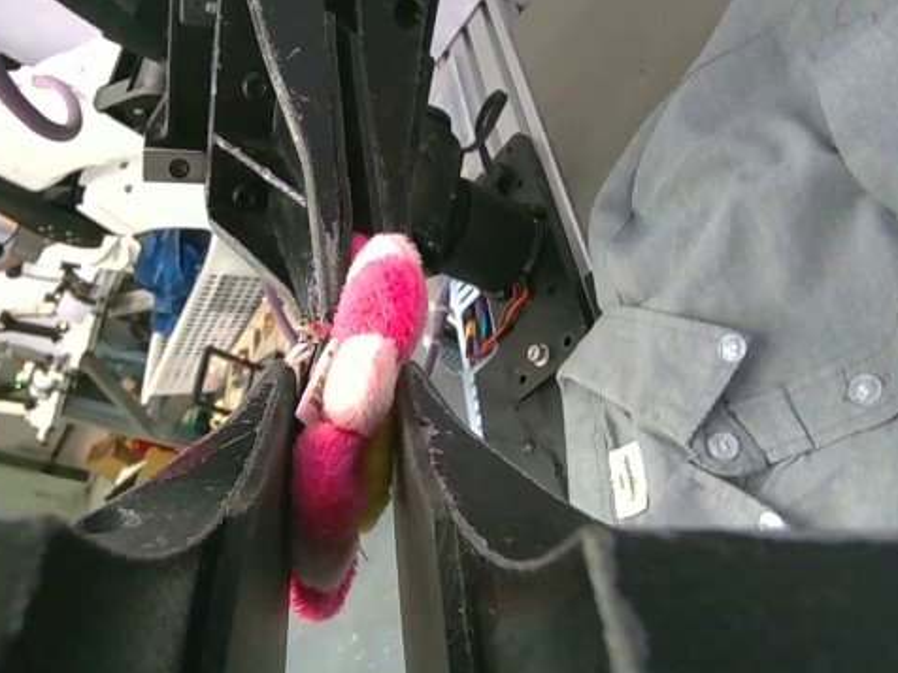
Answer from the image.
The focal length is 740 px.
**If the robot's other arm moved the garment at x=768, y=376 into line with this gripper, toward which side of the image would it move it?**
left

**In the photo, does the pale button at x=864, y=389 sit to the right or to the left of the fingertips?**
right

